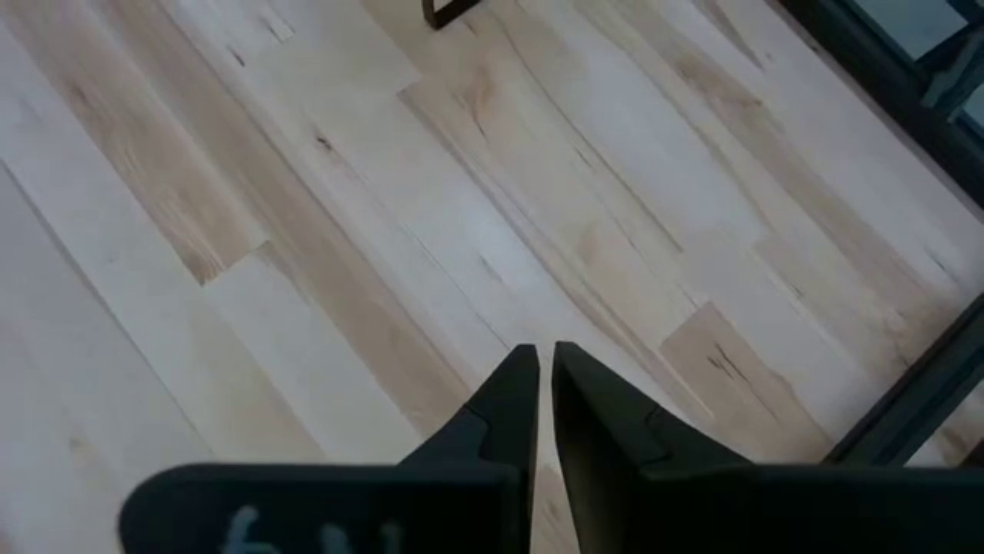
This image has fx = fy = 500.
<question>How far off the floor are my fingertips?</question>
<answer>16.9 centimetres.</answer>
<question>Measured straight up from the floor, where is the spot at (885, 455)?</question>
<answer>2.0 centimetres.</answer>
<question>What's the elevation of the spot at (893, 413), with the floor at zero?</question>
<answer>1.6 centimetres.</answer>
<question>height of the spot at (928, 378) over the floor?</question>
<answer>1.7 centimetres.</answer>
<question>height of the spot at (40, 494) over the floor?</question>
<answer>0.0 centimetres.</answer>
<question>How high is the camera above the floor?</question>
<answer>27.9 centimetres.</answer>
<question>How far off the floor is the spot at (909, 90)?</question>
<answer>1.6 centimetres.</answer>
